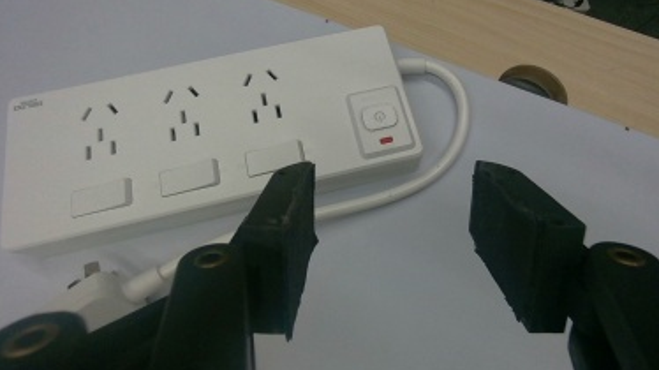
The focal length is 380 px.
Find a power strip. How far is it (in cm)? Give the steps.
Position in the image: (148, 152)
Edges: (185, 66), (216, 216)
Apparent size = √((216 − 185)² + (216 − 66)²) = 153 px
True size ≈ 8.7 cm
Depth = focal length × true size / apparent size = 380 × 8.7 / 153 = 21.6 cm
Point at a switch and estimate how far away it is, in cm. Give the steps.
Position in the image: (103, 198)
Edges: (71, 205), (131, 190)
Apparent size = √((131 − 71)² + (205 − 190)²) = 62 px
True size ≈ 3.0 cm
Depth = focal length × true size / apparent size = 380 × 3.0 / 62 = 18.4 cm
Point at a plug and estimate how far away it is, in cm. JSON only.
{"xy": [94, 298], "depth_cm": 16.4}
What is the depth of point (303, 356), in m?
0.189
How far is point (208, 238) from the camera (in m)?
0.209
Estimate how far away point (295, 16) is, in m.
0.258
